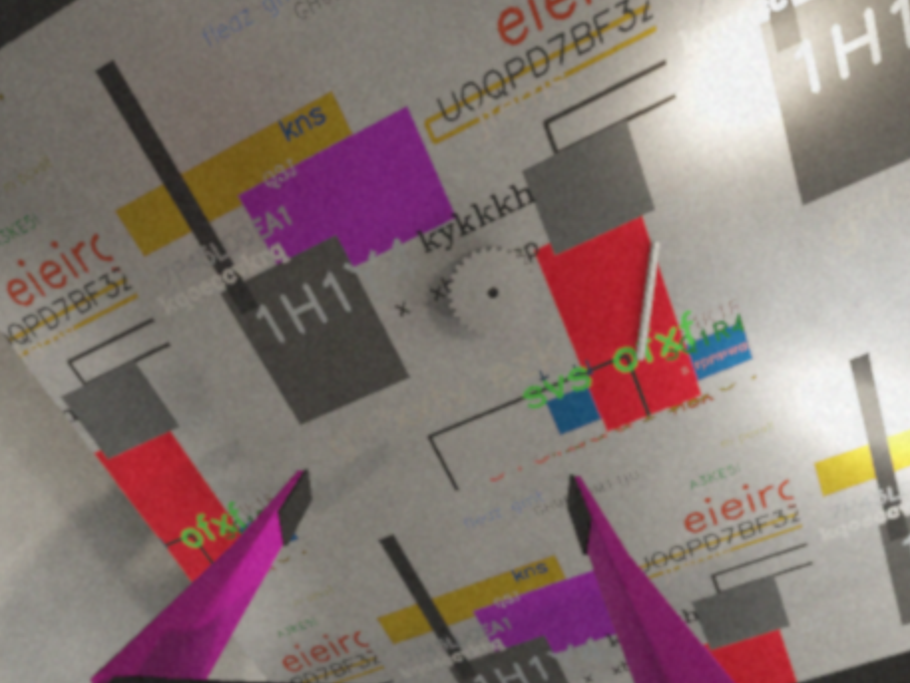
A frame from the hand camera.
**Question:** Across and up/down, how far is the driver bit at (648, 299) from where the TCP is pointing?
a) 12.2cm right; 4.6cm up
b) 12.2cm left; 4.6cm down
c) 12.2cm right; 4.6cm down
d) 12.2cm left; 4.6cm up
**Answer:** a)

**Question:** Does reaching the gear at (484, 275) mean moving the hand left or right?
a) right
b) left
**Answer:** a)

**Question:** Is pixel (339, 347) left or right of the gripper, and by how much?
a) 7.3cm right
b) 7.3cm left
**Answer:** b)

